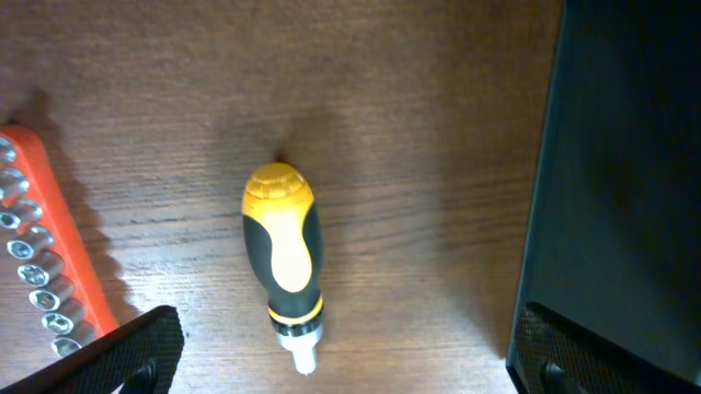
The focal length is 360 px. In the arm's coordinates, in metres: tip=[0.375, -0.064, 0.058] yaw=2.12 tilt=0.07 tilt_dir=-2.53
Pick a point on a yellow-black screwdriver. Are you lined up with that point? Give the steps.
Yellow-black screwdriver: pixel (278, 209)
Where the gripper would land: (350, 217)
Error right in the picture ~ -0.024 m
Error up in the picture ~ 0.016 m
Picture right, in the arm's axes = (cos(yaw), sin(yaw)) = (cos(2.12), sin(2.12)) = (-0.522, 0.853)
Picture up, in the arm's axes = (-sin(yaw), cos(yaw)) = (-0.853, -0.522)
Move = error right * picture right + error up * picture up = -0.024 * (-0.522, 0.853) + 0.016 * (-0.853, -0.522) = (-0.001, -0.029) m
New position = tip + move = (0.375, -0.064) + (-0.001, -0.029) = (0.374, -0.093) m
Distance to move = sqrt((-0.001)**2 + (-0.029)**2) = 0.029 m
Lined up (within 0.02 m)? 0.029 >= 0.02, so no
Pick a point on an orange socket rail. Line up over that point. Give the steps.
Orange socket rail: pixel (30, 159)
Where the gripper would land: (350, 217)
Error right in the picture ~ -0.124 m
Error up in the picture ~ 0.028 m
Picture right, in the arm's axes = (cos(yaw), sin(yaw)) = (cos(2.12), sin(2.12)) = (-0.522, 0.853)
Picture up, in the arm's axes = (-sin(yaw), cos(yaw)) = (-0.853, -0.522)
Move = error right * picture right + error up * picture up = -0.124 * (-0.522, 0.853) + 0.028 * (-0.853, -0.522) = (0.041, -0.120) m
New position = tip + move = (0.375, -0.064) + (0.041, -0.120) = (0.416, -0.184) m
Distance to move = sqrt(0.041**2 + (-0.120)**2) = 0.127 m
Already lined up (within 0.02 m)? 0.127 >= 0.02, so no
